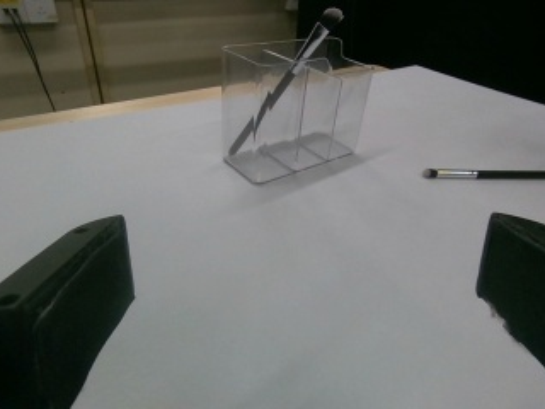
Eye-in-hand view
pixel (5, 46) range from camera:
114.3 centimetres
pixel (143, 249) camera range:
24.2 centimetres
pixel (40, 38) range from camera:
119.3 centimetres
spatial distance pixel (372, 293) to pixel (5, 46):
139.8 centimetres
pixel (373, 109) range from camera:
48.7 centimetres
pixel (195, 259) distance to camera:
23.7 centimetres
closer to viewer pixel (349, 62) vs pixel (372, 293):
Pixel (372, 293)
